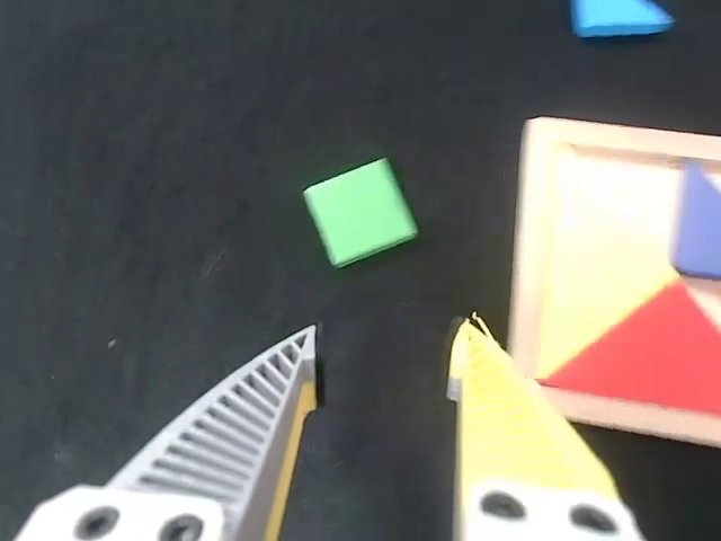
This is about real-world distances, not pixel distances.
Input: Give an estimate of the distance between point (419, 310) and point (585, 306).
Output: 2.5 in.
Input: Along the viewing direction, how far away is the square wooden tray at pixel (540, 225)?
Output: 8.2 in.
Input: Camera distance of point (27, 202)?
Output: 9.0 in.
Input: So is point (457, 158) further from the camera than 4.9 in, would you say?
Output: Yes.
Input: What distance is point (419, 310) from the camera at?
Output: 8.3 in.
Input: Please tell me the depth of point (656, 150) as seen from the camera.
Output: 8.4 in.
